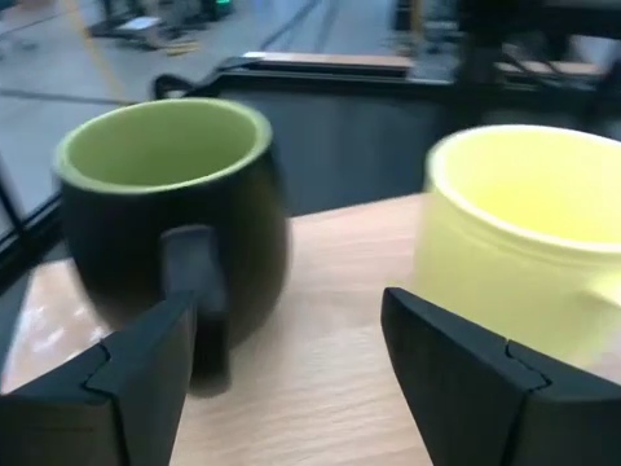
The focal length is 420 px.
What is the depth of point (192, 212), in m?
0.144
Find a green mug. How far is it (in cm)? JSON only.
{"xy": [175, 212], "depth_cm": 14.3}
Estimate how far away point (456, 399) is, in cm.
7.5
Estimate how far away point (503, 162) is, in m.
0.193
